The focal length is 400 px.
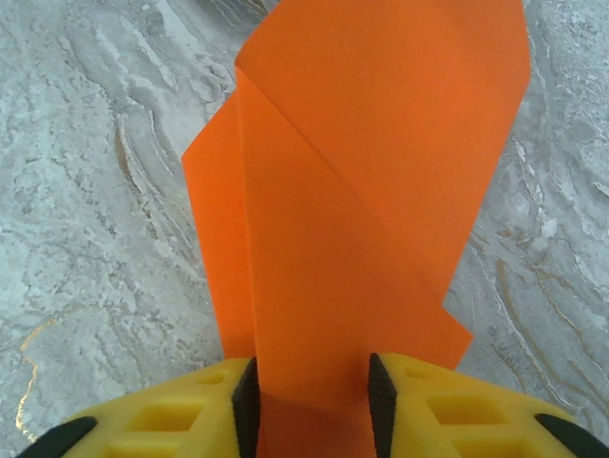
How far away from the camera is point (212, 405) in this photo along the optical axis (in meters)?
0.069

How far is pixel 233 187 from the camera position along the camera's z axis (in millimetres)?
121

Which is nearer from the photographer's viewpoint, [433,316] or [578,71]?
[433,316]

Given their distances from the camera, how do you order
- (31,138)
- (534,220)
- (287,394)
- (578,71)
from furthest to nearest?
(578,71) → (534,220) → (31,138) → (287,394)

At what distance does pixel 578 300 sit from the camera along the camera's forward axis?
5.46 inches

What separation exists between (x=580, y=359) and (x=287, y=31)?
13.9 centimetres

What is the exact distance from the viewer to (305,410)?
0.099 meters

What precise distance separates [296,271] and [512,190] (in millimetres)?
98

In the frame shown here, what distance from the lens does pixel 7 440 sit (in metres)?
0.096

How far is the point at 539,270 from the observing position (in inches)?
5.48

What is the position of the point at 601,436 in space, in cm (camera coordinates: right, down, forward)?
(9.5, 6.6, 12.5)

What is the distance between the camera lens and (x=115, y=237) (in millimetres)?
115

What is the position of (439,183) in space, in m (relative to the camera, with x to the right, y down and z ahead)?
(0.042, -0.014, 0.124)

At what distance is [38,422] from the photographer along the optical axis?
9.8cm

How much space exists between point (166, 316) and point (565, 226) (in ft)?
0.473

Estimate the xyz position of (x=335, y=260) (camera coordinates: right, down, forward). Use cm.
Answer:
(0.8, 0.8, 10.4)

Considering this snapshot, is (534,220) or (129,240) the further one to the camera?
(534,220)

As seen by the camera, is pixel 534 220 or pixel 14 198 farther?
pixel 534 220

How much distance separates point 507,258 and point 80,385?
0.137 meters

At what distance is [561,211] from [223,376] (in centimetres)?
13.9

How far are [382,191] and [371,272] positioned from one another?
0.076 ft

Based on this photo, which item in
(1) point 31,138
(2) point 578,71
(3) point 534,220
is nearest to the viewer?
(1) point 31,138

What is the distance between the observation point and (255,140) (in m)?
0.095
